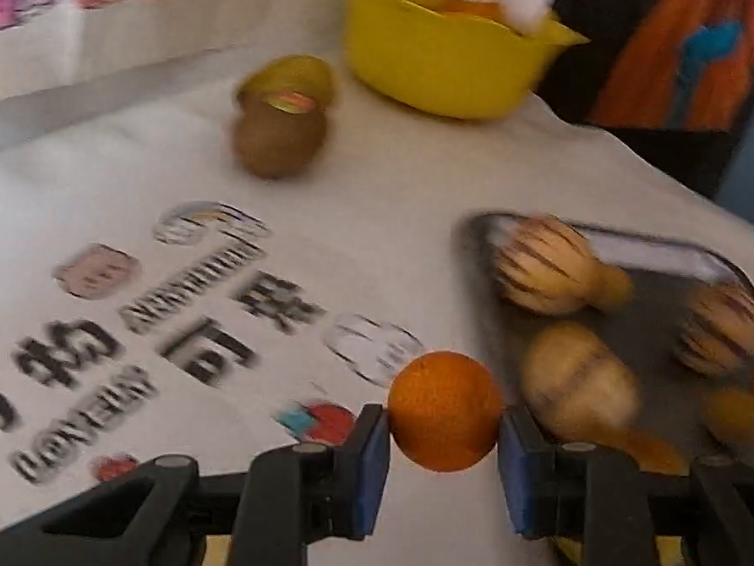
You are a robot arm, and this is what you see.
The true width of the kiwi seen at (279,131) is 5.4cm.
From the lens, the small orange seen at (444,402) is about 14.5cm away.
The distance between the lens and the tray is 39.9cm.
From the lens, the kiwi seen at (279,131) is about 33.6cm away.
